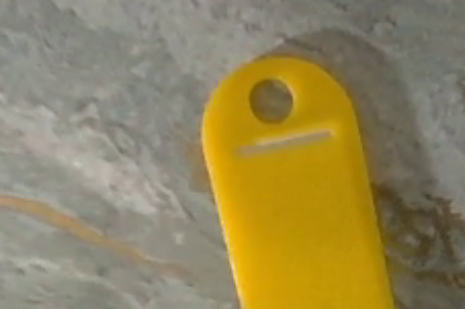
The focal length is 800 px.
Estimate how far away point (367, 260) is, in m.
0.112
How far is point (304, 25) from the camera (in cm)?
10.8
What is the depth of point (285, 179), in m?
0.111
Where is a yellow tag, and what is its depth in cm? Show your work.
Pixel: (296, 217)
Edges: (223, 240), (373, 203)
Apparent size = sqrt((373 - 223)^2 + (240 - 203)^2) = 154 px
Real size ≈ 2.2 cm
Depth = focal length * real size / apparent size = 800 * 2.2 / 154 = 11.4 cm
